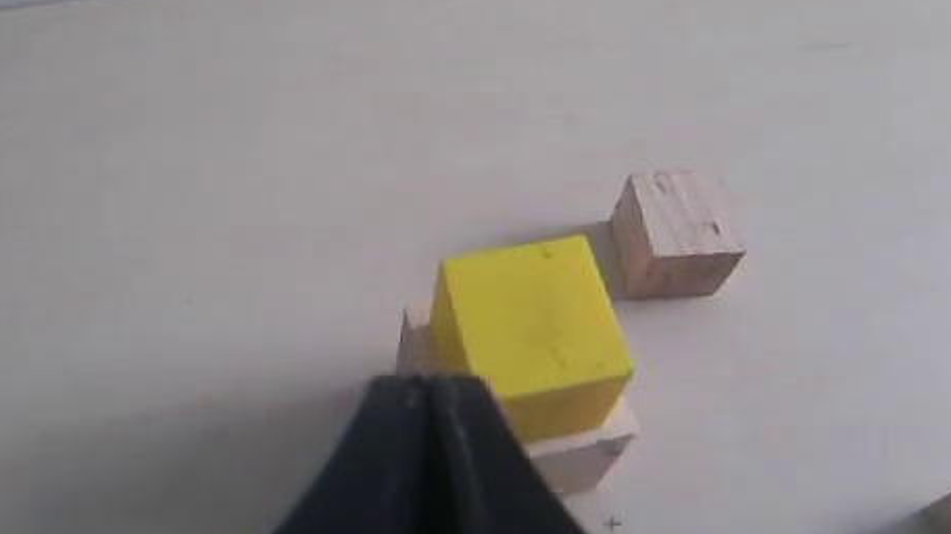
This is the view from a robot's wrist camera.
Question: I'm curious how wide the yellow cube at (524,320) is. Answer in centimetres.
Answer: Something like 7.3 centimetres.

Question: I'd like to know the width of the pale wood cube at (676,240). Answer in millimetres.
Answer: 63 millimetres or so.

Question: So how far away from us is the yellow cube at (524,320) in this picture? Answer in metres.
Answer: I'd estimate 0.385 metres.

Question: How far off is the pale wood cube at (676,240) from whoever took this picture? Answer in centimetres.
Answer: Maybe 51.8 centimetres.

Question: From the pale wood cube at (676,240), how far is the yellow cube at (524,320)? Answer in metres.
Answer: About 0.162 metres, straight-line.

